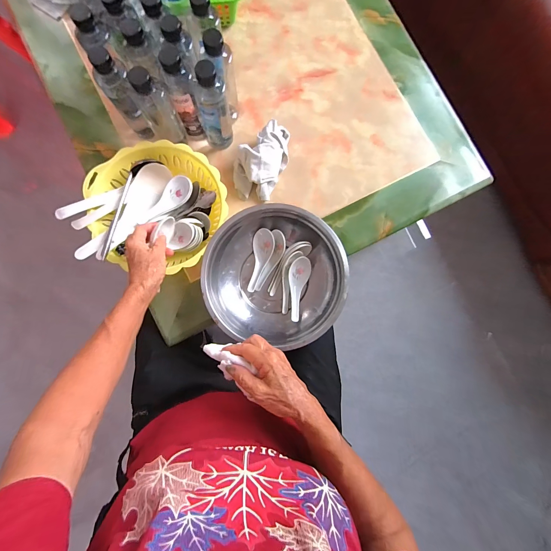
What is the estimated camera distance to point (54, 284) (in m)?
1.069

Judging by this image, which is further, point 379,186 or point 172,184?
point 379,186

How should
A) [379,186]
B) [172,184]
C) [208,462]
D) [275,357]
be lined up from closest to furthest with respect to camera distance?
1. [208,462]
2. [275,357]
3. [172,184]
4. [379,186]

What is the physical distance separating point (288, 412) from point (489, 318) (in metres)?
1.176

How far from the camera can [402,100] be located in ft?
1.988

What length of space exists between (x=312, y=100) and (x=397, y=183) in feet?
0.851

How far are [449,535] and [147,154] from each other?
1.960 metres

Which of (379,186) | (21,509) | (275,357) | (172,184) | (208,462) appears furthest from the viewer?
(379,186)

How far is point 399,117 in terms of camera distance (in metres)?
0.607

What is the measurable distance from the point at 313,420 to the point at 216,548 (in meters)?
0.147

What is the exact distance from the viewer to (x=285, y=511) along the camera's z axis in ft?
0.823

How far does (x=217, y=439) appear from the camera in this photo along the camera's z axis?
347mm

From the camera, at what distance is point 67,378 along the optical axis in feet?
1.022

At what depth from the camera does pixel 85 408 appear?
311 millimetres

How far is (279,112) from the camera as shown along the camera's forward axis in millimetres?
603

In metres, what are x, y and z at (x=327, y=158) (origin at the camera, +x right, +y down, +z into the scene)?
(0.112, -0.251, 0.594)

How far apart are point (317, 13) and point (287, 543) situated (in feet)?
2.983

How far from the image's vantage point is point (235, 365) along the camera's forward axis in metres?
0.358

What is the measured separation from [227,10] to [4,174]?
3.445 ft

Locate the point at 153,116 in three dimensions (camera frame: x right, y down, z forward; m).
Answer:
(-0.219, -0.284, 0.495)

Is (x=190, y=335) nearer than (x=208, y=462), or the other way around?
(x=208, y=462)

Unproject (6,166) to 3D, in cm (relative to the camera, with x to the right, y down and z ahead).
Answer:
(-101.4, -41.1, 104.1)

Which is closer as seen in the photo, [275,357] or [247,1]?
[275,357]
